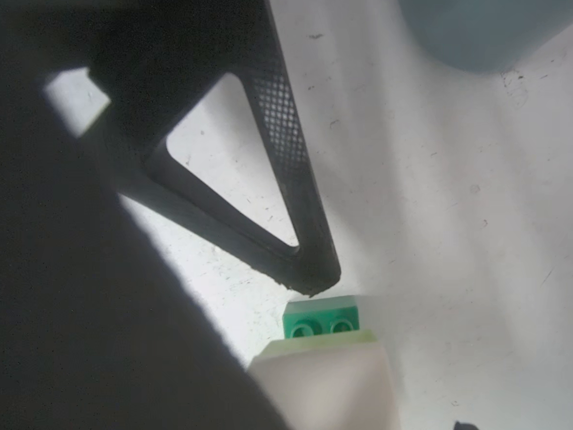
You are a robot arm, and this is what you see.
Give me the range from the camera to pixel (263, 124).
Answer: It's 0.084 metres away.
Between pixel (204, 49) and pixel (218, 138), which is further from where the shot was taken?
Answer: Pixel (218, 138) is deeper.
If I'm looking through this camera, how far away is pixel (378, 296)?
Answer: Depth: 0.149 metres.
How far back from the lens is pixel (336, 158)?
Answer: Around 0.149 metres.
